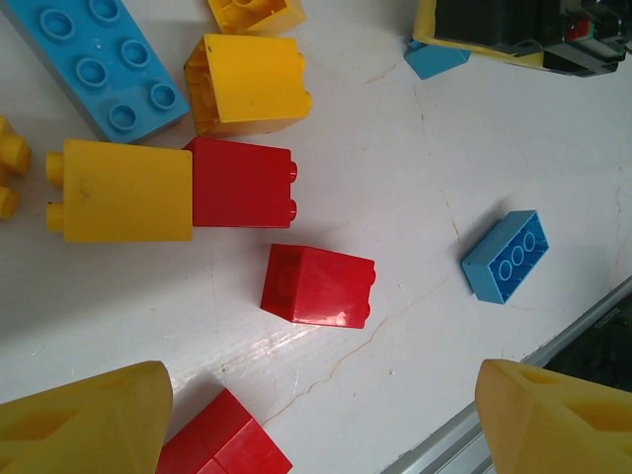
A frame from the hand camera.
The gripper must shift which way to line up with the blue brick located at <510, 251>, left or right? Right.
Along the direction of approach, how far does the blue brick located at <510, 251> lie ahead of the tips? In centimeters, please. 15.2 cm.
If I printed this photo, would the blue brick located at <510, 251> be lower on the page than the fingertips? No.
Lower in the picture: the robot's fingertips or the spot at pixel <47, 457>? The spot at pixel <47, 457>.
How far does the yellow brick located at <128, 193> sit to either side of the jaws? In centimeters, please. Left by 6.3 cm.
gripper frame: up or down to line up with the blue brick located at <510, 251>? Down.
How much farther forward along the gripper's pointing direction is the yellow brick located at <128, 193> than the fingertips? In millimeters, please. 49 mm.
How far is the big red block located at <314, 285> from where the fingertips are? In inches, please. 2.8 in.
